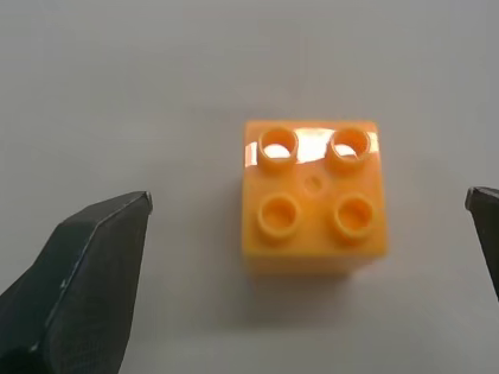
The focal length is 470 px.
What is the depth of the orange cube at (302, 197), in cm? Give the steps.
Actual size: about 3.1 cm
Edges: (243, 197), (383, 197)
Apparent size = 383 - 243 = 140 px
Depth = focal length * actual size / apparent size = 470 * 3.1 / 140 = 10.4 cm
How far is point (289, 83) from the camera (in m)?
0.149
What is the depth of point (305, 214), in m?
0.103
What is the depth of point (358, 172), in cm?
10.6
